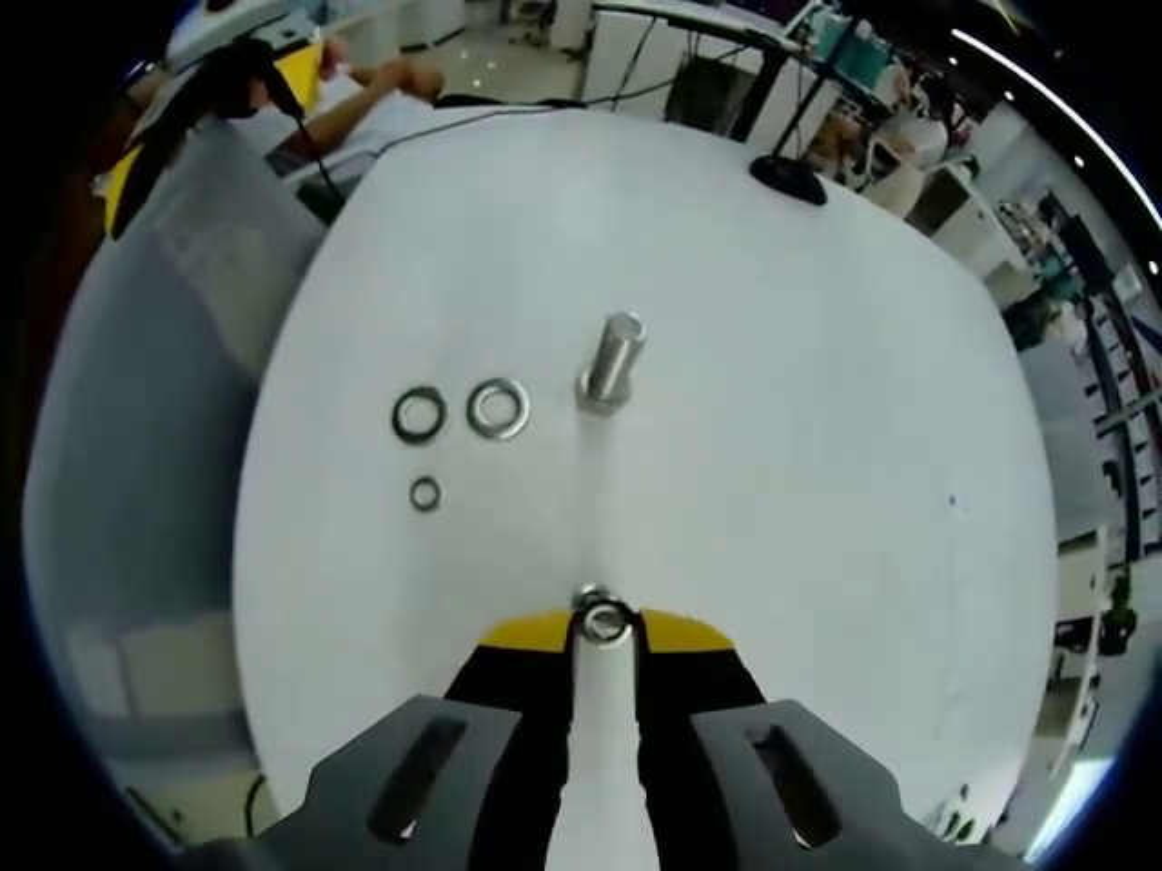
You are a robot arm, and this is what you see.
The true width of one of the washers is 3.6 centimeters.
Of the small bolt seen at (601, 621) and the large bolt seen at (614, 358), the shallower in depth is the small bolt.
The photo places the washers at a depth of 20.9 centimeters.
